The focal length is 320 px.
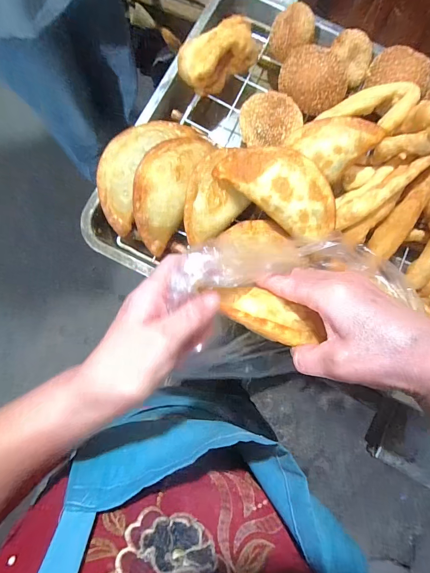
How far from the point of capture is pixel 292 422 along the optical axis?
288 mm

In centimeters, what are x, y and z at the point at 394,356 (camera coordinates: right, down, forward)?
(11.0, 4.3, 19.6)

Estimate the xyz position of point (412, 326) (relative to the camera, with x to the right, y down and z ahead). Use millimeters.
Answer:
(126, 25, 204)

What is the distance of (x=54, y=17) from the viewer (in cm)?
61.6

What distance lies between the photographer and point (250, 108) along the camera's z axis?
385 mm

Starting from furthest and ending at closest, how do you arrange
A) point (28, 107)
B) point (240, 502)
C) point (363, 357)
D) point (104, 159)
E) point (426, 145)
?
1. point (28, 107)
2. point (104, 159)
3. point (426, 145)
4. point (240, 502)
5. point (363, 357)

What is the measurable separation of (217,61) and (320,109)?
0.434 feet

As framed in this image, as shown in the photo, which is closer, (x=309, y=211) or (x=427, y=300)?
(x=309, y=211)

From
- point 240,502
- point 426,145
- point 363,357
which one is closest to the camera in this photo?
point 363,357

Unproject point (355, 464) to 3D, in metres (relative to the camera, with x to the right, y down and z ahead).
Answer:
(0.115, 0.146, 0.263)

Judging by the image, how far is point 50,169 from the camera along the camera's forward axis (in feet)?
2.588

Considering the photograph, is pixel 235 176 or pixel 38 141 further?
pixel 38 141

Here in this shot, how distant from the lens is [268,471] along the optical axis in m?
0.265

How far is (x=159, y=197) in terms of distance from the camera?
1.119ft

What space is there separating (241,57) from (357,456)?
0.442 metres

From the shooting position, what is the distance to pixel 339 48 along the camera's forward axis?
0.381 meters

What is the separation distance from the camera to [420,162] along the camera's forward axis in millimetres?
323

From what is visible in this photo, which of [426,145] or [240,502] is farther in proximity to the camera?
[426,145]

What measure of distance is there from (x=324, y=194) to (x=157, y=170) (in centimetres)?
17.8

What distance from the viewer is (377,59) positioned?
38.5cm

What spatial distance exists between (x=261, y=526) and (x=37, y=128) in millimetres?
839

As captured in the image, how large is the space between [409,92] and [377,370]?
0.329 meters
